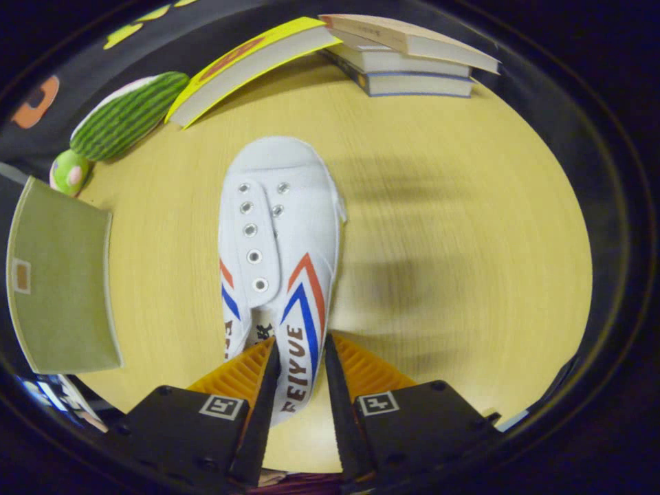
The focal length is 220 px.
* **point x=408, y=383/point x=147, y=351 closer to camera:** Point x=408, y=383.
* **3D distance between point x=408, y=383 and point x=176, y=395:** 4.1 inches.
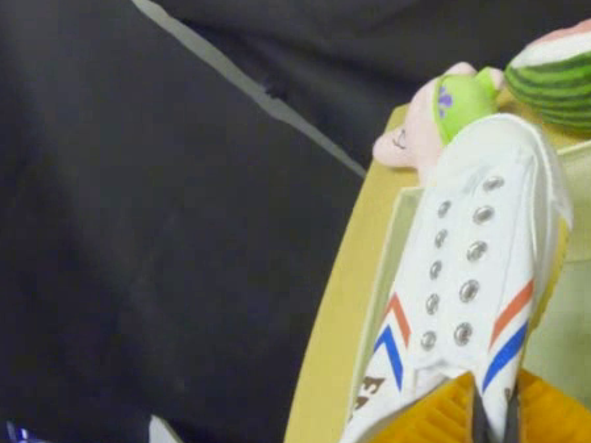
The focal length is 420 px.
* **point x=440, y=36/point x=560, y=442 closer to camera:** Point x=560, y=442.
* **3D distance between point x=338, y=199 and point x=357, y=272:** 19.2 inches.
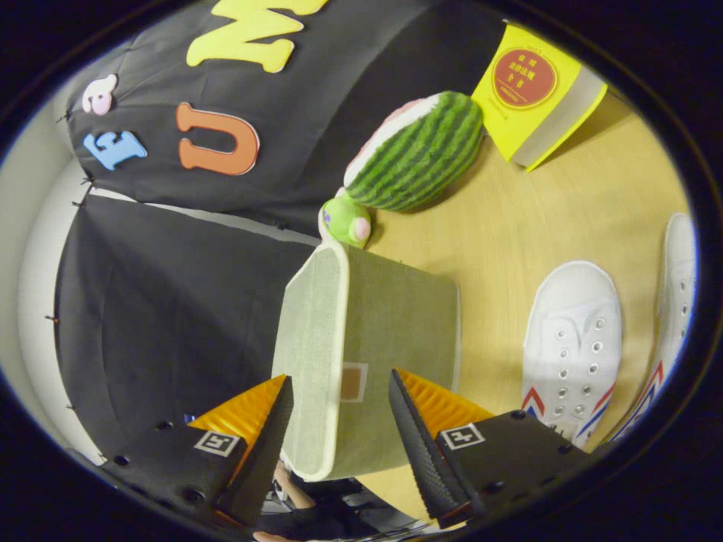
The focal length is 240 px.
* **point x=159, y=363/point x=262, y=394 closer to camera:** Point x=262, y=394.
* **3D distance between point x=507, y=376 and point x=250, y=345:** 34.3 inches.
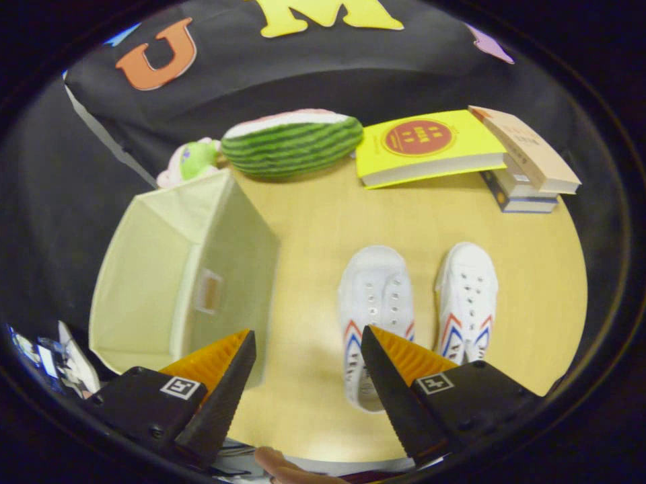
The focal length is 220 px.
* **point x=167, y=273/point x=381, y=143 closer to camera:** Point x=167, y=273.
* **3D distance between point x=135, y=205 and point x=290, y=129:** 11.3 inches.
